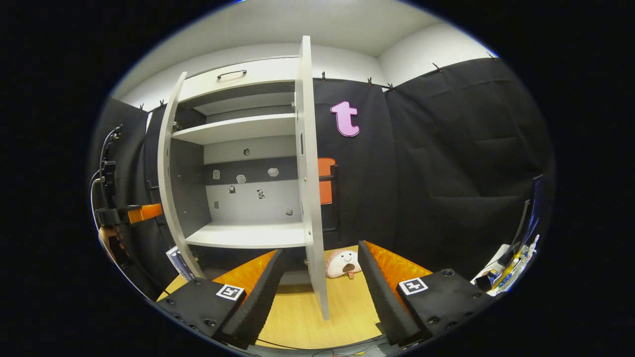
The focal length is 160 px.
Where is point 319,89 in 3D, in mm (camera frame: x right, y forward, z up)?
(1, 366, 285)

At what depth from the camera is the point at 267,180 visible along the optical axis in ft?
0.893

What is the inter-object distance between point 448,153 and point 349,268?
369mm

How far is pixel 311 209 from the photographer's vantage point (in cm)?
8.6

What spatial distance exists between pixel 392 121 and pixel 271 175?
39.1 centimetres

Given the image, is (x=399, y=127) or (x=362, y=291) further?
(x=399, y=127)

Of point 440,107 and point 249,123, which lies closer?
point 249,123

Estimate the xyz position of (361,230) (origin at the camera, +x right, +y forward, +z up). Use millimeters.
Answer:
(123, 423, -157)

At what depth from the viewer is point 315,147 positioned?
8.3cm

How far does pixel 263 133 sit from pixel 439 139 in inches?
15.42

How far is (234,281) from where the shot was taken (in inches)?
2.89

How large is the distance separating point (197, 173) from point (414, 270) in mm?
335

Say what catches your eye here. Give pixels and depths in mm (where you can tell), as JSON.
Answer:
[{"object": "wooden floor", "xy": [297, 317]}, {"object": "pale shoe cabinet", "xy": [243, 129], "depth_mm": 198}, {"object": "pink plush slipper", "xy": [343, 262], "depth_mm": 275}]

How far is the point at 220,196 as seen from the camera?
0.853ft

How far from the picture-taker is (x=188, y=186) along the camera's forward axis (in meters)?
0.201

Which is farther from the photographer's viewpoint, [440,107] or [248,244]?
[440,107]

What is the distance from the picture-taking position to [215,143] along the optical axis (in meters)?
0.247

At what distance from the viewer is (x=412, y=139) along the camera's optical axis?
36.9cm
